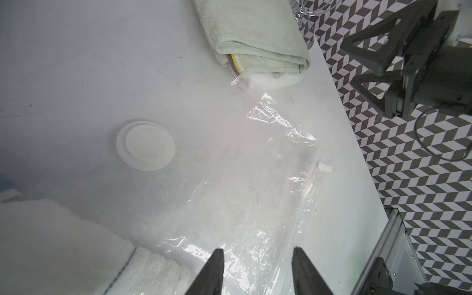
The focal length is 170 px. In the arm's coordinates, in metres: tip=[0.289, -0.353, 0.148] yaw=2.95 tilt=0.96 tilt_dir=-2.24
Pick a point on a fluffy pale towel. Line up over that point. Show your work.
Fluffy pale towel: pixel (251, 30)
Going straight down, the gripper lands at: (183, 230)
Error right in the image ≈ 0.052 m
Error up in the image ≈ 0.265 m
Image right, in the arm's axes = (cos(yaw), sin(yaw)) = (cos(2.95), sin(2.95)) = (-0.982, 0.190)
Image up, in the arm's axes = (-sin(yaw), cos(yaw)) = (-0.190, -0.982)
Move = error right · image right + error up · image up = 0.052 · (-0.982, 0.190) + 0.265 · (-0.190, -0.982) = (-0.101, -0.250) m
Goal = tip + move = (0.289, -0.353) + (-0.101, -0.250) = (0.188, -0.603) m
Distance to move = √((-0.101)² + (-0.250)²) = 0.270 m
Lined up before the move (within 0.02 m)? 0.270 ≥ 0.02, so no
